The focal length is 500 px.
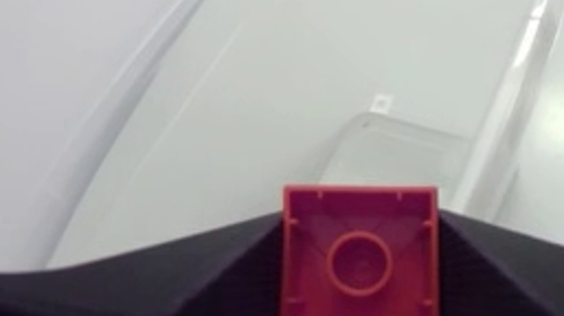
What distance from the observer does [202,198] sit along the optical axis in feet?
1.008

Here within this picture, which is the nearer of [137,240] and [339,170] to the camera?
[137,240]

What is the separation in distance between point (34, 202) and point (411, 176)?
1.158ft

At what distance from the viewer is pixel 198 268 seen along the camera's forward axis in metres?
0.070

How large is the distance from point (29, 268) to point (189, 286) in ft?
1.543

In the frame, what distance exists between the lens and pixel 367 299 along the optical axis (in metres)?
0.099

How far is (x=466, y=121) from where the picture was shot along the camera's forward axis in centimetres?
35.0

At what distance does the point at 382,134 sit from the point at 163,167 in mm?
176

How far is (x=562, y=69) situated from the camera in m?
0.335

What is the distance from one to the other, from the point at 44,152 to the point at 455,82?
0.383 m

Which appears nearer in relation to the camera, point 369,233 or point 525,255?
point 525,255

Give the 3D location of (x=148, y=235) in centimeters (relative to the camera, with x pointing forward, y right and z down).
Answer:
(27.6, -7.7, 4.5)

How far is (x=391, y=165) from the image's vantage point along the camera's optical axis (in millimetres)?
357

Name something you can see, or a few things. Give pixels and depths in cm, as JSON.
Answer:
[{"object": "red brick", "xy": [361, 260], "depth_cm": 10.1}]

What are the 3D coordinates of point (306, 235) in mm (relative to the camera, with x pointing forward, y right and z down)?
(106, 5, 17)

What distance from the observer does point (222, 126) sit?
30.2cm

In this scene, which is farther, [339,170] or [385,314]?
[339,170]

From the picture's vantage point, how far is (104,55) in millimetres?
489
